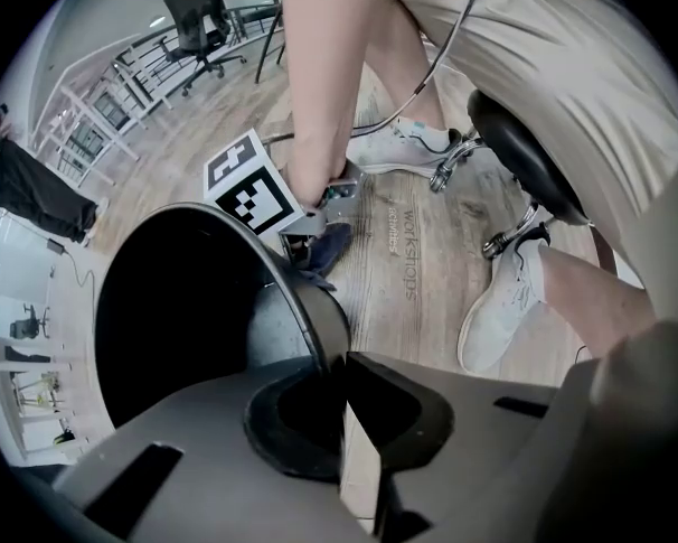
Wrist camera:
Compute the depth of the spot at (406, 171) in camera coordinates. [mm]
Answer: 376 millimeters.
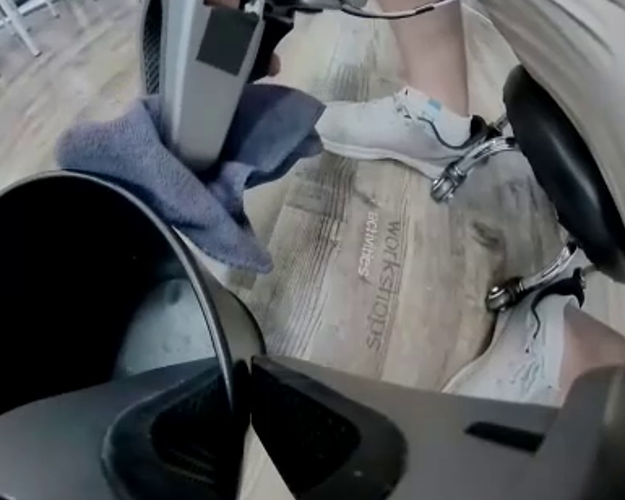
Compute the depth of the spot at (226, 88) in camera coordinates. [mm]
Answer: 82 millimeters.
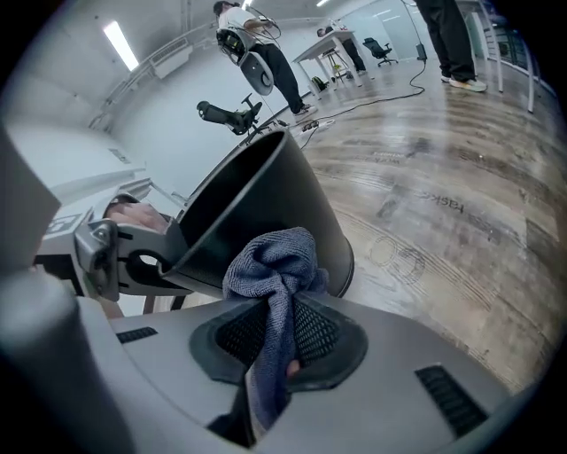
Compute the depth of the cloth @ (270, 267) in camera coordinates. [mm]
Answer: 105 millimeters.
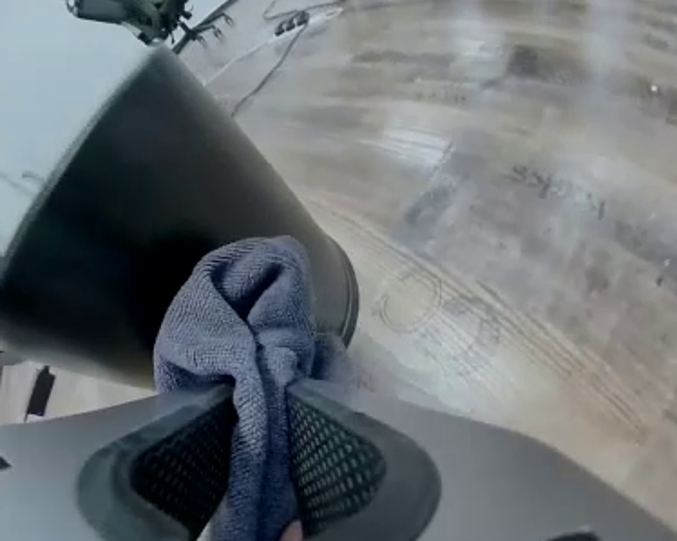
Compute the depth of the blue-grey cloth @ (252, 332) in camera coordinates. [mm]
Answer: 103 millimeters.
